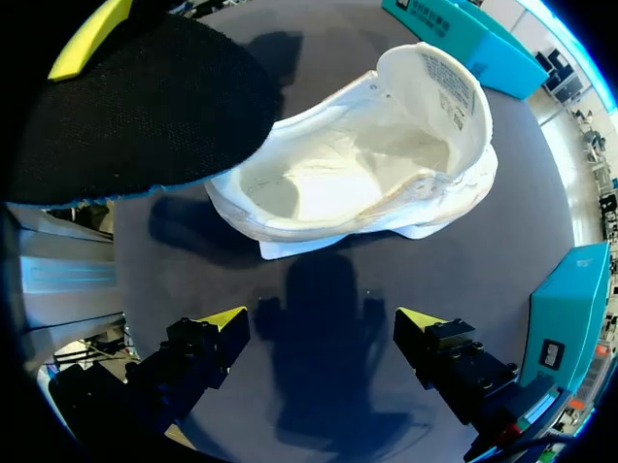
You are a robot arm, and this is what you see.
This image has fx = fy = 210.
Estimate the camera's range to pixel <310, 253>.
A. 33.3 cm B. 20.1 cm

B. 20.1 cm

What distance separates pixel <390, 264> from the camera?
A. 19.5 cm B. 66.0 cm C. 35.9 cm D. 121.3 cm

A. 19.5 cm

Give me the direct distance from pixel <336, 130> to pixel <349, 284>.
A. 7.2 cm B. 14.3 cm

B. 14.3 cm

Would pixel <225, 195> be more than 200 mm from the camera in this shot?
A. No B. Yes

A. No

